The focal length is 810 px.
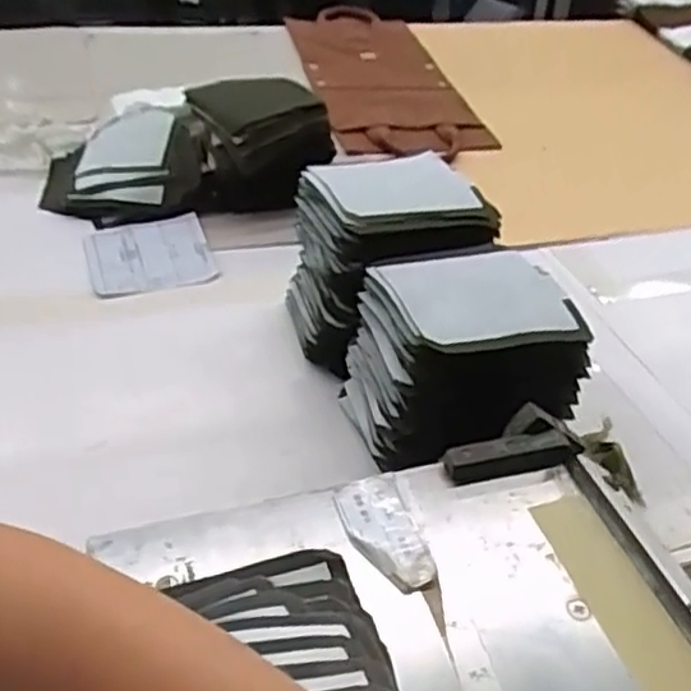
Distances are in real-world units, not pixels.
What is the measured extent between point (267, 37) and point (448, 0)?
119.3cm

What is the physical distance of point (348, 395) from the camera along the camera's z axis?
0.717 m

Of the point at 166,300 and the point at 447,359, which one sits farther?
the point at 166,300

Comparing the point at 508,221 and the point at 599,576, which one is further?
the point at 508,221

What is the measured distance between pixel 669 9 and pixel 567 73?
363mm

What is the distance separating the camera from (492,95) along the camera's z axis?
1.317 meters

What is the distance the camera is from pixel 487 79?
1.327 meters

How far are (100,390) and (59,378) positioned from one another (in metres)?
0.042

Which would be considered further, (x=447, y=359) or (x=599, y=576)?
(x=447, y=359)

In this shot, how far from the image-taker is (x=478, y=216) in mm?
686

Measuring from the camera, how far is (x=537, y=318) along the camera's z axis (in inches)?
23.16

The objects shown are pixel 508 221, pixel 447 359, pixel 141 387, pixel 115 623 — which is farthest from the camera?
pixel 508 221

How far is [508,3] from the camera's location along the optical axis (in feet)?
7.748

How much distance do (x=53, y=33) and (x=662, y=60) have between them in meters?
1.015

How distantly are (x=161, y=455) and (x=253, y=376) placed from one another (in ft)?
0.360

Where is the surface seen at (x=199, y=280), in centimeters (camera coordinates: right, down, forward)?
(-15.1, -6.8, 85.1)

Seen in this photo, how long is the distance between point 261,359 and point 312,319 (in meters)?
0.068

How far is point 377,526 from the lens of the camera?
457 mm

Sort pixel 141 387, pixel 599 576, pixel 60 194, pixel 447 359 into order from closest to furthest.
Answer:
pixel 599 576 < pixel 447 359 < pixel 141 387 < pixel 60 194

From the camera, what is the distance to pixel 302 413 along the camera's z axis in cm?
74.0

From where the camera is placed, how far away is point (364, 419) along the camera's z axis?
67.2 centimetres

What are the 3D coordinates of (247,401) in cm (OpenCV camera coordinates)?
(-9.1, 5.2, 75.8)

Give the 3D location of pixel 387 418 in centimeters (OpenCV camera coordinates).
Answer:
(3.2, 5.6, 61.6)
